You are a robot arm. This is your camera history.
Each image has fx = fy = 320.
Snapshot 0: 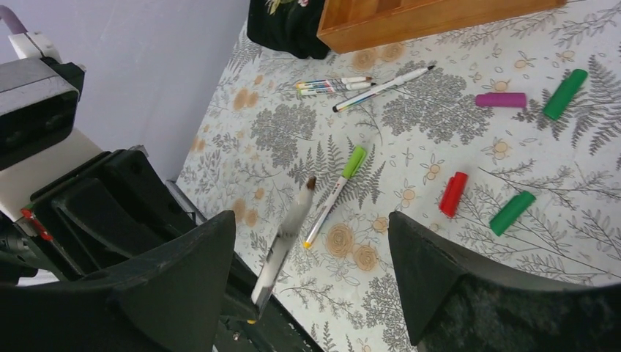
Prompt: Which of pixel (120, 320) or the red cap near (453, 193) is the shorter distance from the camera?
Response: Pixel (120, 320)

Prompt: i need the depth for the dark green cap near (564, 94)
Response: 252 millimeters

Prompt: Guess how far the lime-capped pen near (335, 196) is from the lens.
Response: 385 millimeters

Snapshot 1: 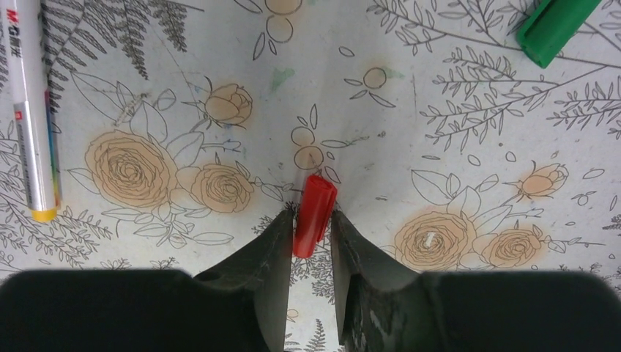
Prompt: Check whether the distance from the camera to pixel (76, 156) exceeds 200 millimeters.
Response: No

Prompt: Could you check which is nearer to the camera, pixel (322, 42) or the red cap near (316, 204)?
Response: Pixel (322, 42)

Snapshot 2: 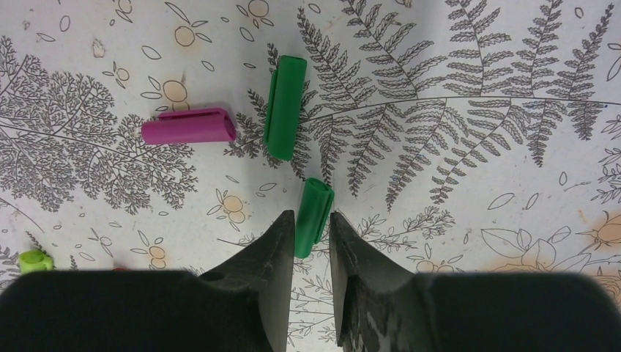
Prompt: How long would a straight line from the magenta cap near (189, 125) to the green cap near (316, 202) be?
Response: 66 millimeters

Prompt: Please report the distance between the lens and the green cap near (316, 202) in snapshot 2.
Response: 148 millimeters

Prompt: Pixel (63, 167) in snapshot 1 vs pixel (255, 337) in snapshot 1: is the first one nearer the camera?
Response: No

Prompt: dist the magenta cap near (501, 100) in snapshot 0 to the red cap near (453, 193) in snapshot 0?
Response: 93 millimeters

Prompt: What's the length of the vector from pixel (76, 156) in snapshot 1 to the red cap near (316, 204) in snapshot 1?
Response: 108 millimeters

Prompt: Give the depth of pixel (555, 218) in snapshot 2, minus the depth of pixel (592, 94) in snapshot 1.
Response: 24 millimeters

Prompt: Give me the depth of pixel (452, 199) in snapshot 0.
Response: 290 millimeters

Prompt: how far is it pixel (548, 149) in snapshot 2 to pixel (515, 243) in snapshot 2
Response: 48 millimeters

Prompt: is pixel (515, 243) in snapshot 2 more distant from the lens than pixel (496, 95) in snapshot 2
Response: Yes

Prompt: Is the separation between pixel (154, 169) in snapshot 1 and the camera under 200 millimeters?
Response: Yes

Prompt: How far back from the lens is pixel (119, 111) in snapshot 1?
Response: 128 millimeters

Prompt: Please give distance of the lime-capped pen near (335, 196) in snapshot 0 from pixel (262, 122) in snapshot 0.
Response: 225 millimeters

